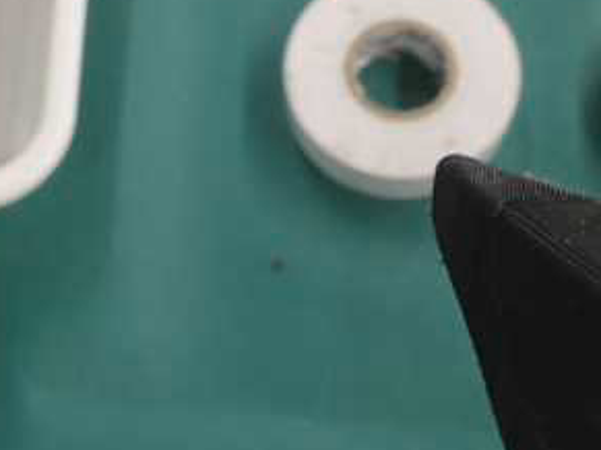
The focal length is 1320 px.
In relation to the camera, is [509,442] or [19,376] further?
[19,376]

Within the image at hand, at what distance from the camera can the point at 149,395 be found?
0.415 meters

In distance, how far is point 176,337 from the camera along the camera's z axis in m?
0.422

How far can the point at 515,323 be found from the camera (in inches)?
5.58

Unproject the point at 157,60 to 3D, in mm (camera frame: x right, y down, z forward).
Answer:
(-49, -57, 453)

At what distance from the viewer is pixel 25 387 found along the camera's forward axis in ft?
1.359

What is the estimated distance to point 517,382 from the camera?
142mm

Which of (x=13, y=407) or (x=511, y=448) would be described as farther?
(x=13, y=407)

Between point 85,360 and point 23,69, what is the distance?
10.5 cm

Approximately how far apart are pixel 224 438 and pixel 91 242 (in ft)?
0.252

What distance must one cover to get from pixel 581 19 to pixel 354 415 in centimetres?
16.1

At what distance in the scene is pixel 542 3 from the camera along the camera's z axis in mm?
465

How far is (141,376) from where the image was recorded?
16.41 inches

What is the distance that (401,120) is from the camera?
0.428 m

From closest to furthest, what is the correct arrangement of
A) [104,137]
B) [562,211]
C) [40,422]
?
[562,211] → [40,422] → [104,137]

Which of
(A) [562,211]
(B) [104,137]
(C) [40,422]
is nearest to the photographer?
(A) [562,211]

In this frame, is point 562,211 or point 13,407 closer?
point 562,211

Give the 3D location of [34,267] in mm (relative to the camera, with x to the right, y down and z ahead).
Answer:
(-86, 14, 427)

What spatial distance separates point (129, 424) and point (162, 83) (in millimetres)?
117

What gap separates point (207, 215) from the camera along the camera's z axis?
435 millimetres

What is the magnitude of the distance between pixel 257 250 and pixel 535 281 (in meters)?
0.302

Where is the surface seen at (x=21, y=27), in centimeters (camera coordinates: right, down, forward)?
(-9.7, -6.9, 45.5)

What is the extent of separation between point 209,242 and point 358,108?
0.214 ft
